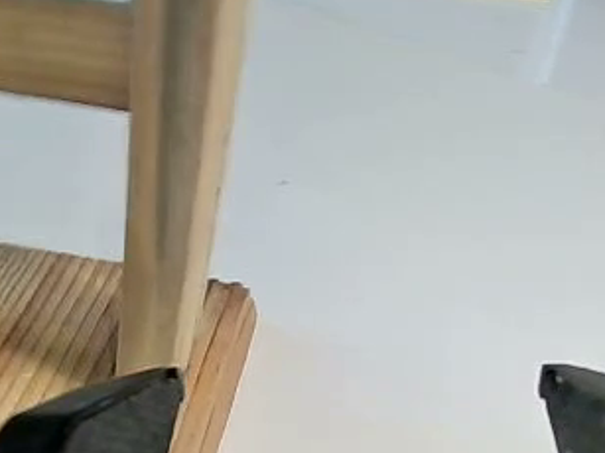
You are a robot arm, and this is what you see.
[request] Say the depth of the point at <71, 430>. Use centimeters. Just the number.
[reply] 6.9
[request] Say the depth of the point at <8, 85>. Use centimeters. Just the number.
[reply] 14.5
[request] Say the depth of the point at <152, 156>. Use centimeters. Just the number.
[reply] 13.9
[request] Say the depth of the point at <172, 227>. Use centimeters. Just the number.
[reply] 14.6
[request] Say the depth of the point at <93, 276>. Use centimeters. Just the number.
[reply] 22.8
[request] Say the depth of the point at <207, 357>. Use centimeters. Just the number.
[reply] 20.7
